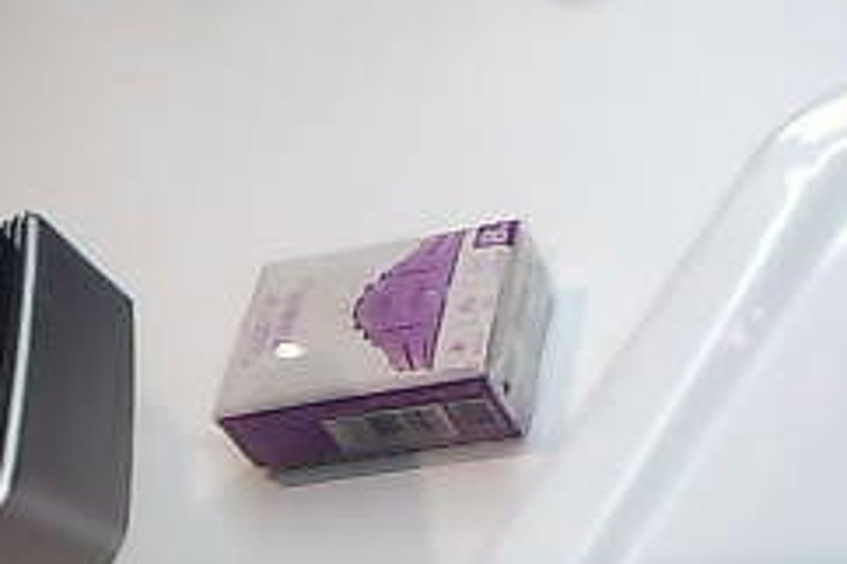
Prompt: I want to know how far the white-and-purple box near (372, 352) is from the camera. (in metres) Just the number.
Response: 0.381

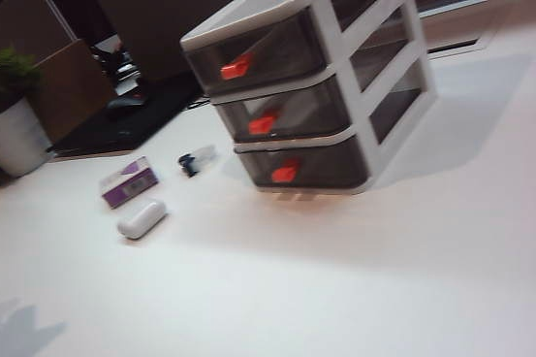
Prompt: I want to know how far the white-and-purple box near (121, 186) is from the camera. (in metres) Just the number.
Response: 0.572

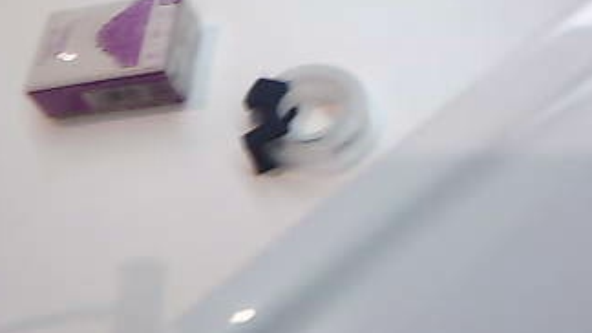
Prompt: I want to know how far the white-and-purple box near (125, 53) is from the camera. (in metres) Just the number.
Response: 0.385

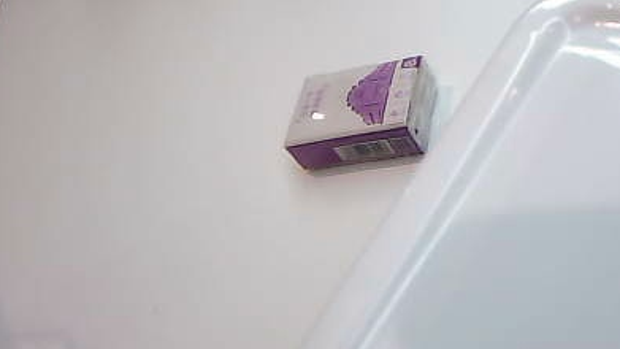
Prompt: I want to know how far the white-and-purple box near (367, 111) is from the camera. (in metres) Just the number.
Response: 0.380

